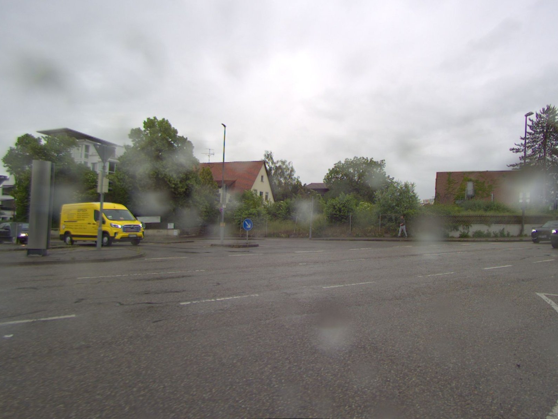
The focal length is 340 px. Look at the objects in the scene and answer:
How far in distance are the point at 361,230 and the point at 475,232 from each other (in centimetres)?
909

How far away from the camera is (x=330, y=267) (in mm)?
9251

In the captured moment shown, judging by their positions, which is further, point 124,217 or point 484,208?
point 484,208

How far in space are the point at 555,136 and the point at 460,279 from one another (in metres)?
58.7

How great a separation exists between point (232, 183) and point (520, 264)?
149 ft

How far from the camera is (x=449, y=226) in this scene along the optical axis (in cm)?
2680

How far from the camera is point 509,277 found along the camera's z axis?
25.8 ft

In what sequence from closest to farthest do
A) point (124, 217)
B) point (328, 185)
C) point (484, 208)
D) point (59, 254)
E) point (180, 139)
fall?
point (59, 254) < point (124, 217) < point (484, 208) < point (180, 139) < point (328, 185)

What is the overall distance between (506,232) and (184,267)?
28.6 meters

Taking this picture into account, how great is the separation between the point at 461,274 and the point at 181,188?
32694 mm

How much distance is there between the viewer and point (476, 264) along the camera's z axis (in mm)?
9869

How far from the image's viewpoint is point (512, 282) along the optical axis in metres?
7.37

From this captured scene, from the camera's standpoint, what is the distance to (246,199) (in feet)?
124

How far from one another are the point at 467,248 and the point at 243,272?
1083 cm

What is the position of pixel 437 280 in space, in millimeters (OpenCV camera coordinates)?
(3525, 1516, 7450)

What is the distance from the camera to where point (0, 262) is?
9671mm

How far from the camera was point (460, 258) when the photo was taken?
36.8 ft

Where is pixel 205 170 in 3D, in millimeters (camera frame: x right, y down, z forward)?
(-10315, -5248, 49200)

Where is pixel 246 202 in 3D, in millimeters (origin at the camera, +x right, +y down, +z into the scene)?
(-3140, -670, 33494)

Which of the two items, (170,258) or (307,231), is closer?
(170,258)

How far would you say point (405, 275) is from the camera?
807 cm

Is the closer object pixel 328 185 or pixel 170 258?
pixel 170 258

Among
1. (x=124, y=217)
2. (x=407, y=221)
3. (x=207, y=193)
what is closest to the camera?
(x=124, y=217)
